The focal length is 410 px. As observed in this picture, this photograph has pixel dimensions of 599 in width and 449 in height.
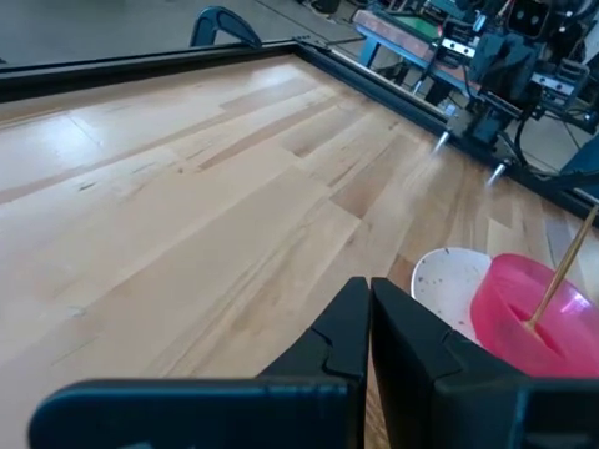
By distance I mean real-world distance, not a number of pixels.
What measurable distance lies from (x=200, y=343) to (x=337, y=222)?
0.182 meters

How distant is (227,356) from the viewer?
23.2 centimetres

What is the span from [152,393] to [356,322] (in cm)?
4.7

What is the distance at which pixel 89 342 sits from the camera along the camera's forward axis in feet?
0.698

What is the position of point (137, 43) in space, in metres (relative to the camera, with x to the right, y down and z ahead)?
(-1.108, -1.256, 2.908)

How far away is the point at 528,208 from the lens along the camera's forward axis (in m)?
0.593

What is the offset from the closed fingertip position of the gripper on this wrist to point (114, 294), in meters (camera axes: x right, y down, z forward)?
(-0.125, 0.020, 0.130)

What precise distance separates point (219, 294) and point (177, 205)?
0.089 meters

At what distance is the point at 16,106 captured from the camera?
0.339m

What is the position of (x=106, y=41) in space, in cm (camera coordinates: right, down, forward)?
(-123.9, -118.5, 274.1)

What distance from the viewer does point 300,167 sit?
430 mm

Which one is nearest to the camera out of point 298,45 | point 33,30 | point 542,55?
point 542,55

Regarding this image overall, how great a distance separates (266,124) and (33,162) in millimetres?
245

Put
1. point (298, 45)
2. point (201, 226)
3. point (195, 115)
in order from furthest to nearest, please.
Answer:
point (298, 45)
point (195, 115)
point (201, 226)

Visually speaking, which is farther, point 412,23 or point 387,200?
point 412,23

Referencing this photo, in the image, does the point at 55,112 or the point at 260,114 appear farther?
the point at 260,114

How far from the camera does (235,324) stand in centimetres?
25.0

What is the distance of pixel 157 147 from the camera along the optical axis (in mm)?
364

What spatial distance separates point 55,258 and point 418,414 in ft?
0.784

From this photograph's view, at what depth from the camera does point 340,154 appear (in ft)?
1.620

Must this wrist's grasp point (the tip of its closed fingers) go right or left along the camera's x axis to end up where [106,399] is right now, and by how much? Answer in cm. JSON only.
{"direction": "left", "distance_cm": 3.7}

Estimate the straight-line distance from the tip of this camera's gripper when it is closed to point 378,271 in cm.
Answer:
23.9

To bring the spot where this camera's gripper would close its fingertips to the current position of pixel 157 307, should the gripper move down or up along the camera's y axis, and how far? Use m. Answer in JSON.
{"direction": "down", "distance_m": 0.028}

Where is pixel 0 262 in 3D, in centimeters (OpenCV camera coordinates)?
(-15.9, 2.0, 23.1)

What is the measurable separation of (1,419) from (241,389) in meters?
0.195

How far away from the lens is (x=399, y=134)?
63.6 cm

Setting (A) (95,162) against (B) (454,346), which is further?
(A) (95,162)
